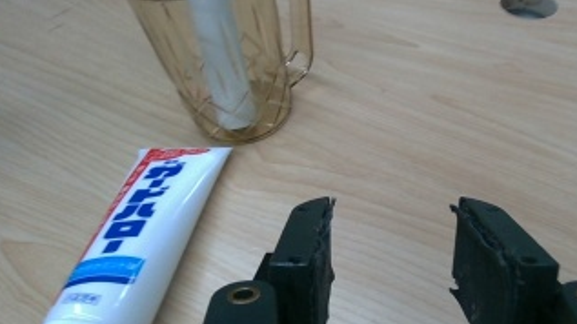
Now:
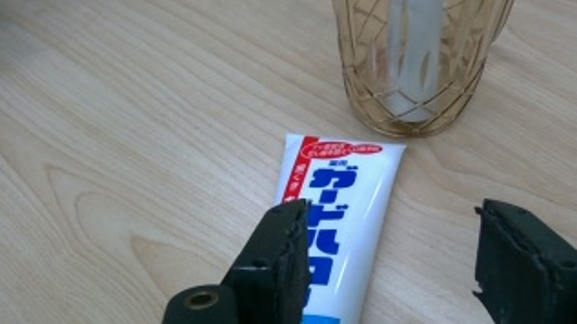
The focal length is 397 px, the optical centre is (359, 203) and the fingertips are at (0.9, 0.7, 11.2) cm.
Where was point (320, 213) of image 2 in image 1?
[146, 194]
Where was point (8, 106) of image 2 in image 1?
out of view
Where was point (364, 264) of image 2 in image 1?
[182, 231]
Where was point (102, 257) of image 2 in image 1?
out of view
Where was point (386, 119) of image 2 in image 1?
[216, 130]
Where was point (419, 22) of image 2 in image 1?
[217, 53]
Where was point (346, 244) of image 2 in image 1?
[162, 212]
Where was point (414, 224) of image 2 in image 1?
[235, 203]
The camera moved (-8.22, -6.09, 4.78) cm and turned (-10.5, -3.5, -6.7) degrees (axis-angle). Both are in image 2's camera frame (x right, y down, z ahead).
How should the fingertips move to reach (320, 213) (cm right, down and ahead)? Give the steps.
Match in image 1: (146, 194)
Lens distortion: small
With the camera's turn undone = (146, 194) rotated by (10.5, 3.5, 6.7) degrees = (178, 98)
Parallax in x = 178 - 320 = -142 px
Pixels from centre = 178 - 359 = -181 px
Depth = (focal length × move right - pixels from centre × move ahead) / parallax = (397 × (-8.22) - (-181) × 4.78) / (-142) = (-3263.34 - (-865.18)) / (-142) = -2398.16 / (-142) = 16.9 cm
Right of the camera = (x - centre x) × depth / focal length = (320 - 359) × 16.9 / 397 = -1.7 cm
Down from the camera = (y - centre y) × depth / focal length = (213 - 203) × 16.9 / 397 = 0.4 cm
Offset = (right, down, depth) - fingertips = (-1.7, 0.4, 16.9) - (0.9, 0.7, 11.2) = (-2.6, -0.3, 5.7) cm
Between the fingers? no
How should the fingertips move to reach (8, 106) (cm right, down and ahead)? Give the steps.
Match in image 1: out of view, so can't triangulate
Estimated depth ≈ 23.1 cm
Right of the camera ≈ -20.7 cm
Down from the camera ≈ -5.7 cm
Offset = (right, down, depth) - fingertips = (-20.7, -5.7, 23.1) - (0.9, 0.7, 11.2) = (-21.6, -6.4, 11.9) cm
Between the fingers? no
